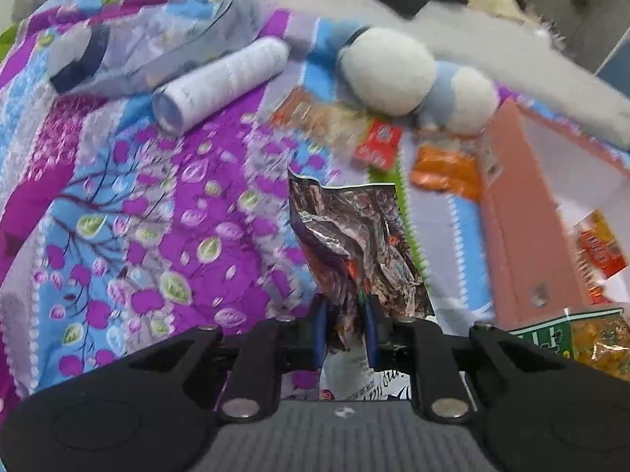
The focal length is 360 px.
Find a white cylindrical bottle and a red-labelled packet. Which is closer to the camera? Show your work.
White cylindrical bottle: at (224, 84), depth ≈ 36.7 cm
Red-labelled packet: at (378, 144), depth ≈ 43.4 cm
Compare the depths: 36.7 < 43.4
Closer to the camera: white cylindrical bottle
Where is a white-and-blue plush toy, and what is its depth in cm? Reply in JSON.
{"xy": [409, 75], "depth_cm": 43.5}
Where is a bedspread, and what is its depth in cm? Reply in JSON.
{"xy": [110, 217], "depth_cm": 26.0}
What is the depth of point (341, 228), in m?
0.15
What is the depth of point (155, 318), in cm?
24.1
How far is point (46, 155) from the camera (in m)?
0.25
